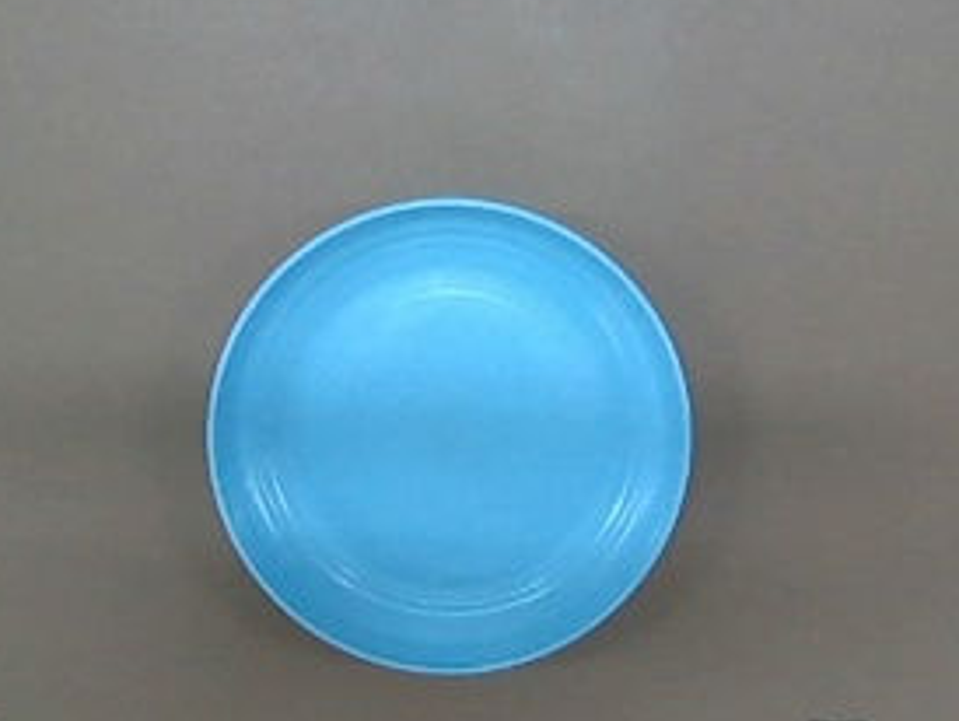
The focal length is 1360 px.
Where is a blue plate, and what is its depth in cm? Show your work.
Position in the image: (449, 397)
Edges: (208, 437), (687, 437)
Size in pixels = 687 − 208 = 479 px
Real size ≈ 19.7 cm
Distance = focal length × real size / size in pixels = 1360 × 19.7 / 479 = 55.9 cm
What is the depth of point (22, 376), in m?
0.57
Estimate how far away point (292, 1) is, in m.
0.56
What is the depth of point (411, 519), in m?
0.57
